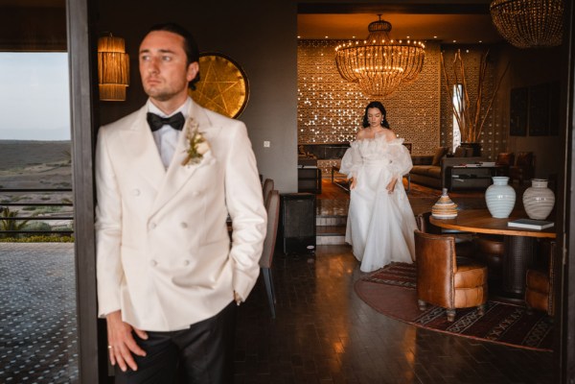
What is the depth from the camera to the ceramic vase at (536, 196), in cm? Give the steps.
Edge pixels: (538, 178), (538, 219)
Actual size parallel to the image plane ≈ 37.1 cm
Size in the image = 219 - 178 = 41 px
Focal length ≈ 580 px
Distance from the camera = focal length * actual size / size in the image = 580 * 37.1 / 41 = 524.8 cm
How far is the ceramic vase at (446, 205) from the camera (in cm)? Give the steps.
Edge pixels: (444, 187), (444, 219)
Actual size parallel to the image plane ≈ 29.3 cm
Size in the image = 219 - 187 = 32 px
Distance from the camera = focal length * actual size / size in the image = 580 * 29.3 / 32 = 531.1 cm
